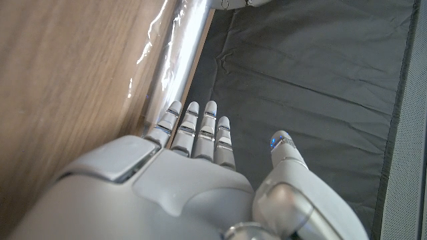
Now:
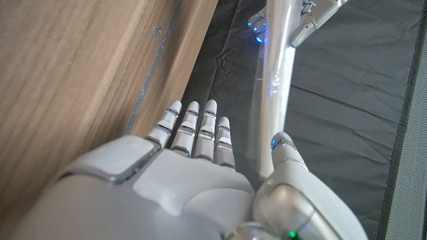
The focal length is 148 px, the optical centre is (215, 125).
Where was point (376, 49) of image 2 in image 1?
[370, 45]
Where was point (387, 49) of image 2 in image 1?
[380, 44]
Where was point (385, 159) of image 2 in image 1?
[379, 149]
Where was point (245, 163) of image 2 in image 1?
[246, 158]
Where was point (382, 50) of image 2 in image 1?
[375, 45]
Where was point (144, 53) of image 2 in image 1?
[157, 65]
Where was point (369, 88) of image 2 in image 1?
[363, 82]
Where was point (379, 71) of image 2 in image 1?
[373, 66]
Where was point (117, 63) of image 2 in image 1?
[139, 77]
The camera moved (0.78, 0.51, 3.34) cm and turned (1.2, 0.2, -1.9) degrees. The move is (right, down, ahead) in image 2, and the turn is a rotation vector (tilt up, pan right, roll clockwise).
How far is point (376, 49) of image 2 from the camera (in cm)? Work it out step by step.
Same point in image 1: (370, 45)
Lens distortion: small, but non-square pixels can throw off triangulation
Depth by eye: about 60.8 cm
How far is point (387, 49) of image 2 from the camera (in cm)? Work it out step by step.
Same point in image 1: (380, 44)
Lens distortion: small, but non-square pixels can throw off triangulation
Depth by eye: about 61.1 cm
